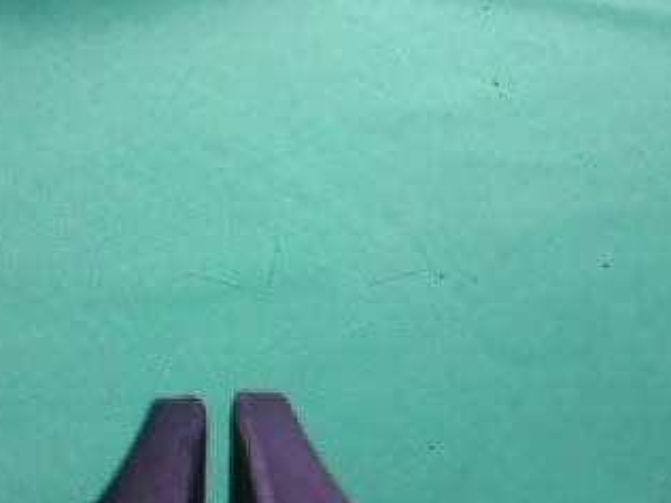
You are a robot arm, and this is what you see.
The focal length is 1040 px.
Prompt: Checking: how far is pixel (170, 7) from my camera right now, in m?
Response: about 0.467 m

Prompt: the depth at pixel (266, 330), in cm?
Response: about 34.0 cm

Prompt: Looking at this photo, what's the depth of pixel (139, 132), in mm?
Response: about 397 mm

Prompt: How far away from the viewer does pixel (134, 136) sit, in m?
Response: about 0.395 m

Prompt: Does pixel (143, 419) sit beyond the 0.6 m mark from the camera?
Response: no

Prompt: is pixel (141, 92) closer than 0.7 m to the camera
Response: yes

